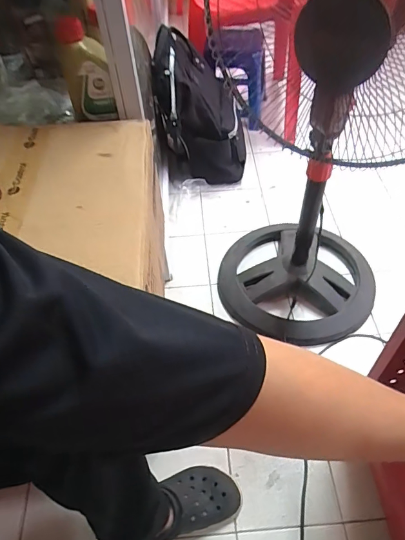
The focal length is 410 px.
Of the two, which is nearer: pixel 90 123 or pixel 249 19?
pixel 90 123

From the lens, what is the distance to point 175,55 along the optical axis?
1.168 m

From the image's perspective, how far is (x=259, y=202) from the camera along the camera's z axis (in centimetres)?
134.6

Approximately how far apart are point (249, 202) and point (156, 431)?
1.186m

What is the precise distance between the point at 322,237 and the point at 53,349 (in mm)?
991

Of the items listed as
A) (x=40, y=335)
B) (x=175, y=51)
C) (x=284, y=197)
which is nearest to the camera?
(x=40, y=335)

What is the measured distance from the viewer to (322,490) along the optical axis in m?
0.747

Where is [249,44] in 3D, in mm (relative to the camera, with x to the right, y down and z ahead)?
(162, -755, 1468)

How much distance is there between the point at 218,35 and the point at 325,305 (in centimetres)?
91.0

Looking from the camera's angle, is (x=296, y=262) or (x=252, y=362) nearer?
(x=252, y=362)

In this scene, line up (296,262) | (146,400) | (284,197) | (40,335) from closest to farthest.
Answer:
1. (40,335)
2. (146,400)
3. (296,262)
4. (284,197)

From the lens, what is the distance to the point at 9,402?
160 mm

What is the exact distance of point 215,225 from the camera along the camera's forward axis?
4.225 feet

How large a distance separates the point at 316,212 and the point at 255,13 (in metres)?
0.802

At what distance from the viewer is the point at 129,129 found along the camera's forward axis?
726 mm

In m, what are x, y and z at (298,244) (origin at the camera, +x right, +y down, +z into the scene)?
(0.240, -0.061, 1.022)

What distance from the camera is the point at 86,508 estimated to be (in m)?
0.527

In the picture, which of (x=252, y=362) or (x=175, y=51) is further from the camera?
(x=175, y=51)

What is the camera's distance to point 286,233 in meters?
1.188

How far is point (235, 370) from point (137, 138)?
578 mm

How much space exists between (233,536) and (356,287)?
671mm

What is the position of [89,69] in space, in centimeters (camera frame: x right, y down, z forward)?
(-18.5, -32.4, 71.2)

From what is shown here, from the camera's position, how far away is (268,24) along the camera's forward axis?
148.7 centimetres
